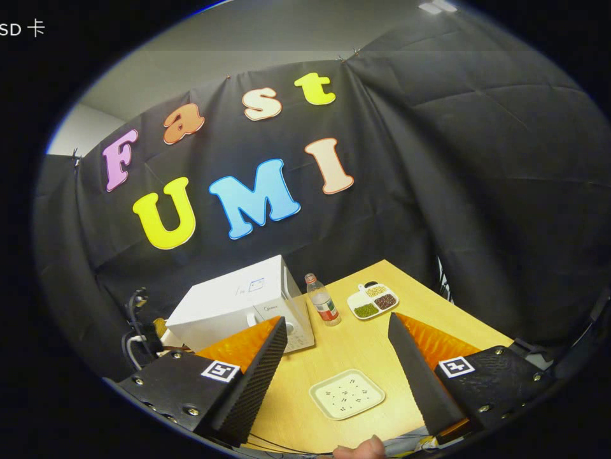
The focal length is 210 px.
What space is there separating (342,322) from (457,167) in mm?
766

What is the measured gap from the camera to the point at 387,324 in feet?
1.664

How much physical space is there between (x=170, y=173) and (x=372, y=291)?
102.9 cm

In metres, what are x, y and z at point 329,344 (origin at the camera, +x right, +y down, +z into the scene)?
(0.059, 0.391, 0.519)

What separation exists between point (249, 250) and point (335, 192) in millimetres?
477

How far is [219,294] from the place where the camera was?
56.7cm

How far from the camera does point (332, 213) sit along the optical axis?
898mm

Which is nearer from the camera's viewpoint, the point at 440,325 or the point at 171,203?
the point at 440,325

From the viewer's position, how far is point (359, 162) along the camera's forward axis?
0.900m

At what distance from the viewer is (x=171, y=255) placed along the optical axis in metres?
0.795

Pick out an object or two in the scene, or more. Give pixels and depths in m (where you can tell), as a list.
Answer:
- plastic bottle (322, 299): 0.570 m
- microwave (231, 305): 0.483 m
- pale square plate (345, 394)

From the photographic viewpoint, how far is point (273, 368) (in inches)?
4.00

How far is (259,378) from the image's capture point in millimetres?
79

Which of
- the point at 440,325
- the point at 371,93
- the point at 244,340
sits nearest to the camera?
the point at 244,340

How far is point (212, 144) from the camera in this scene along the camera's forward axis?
2.573 feet

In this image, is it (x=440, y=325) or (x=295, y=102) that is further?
(x=295, y=102)

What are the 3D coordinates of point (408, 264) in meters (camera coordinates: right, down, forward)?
(0.539, 0.208, 0.954)

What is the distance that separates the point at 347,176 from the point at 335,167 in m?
0.078
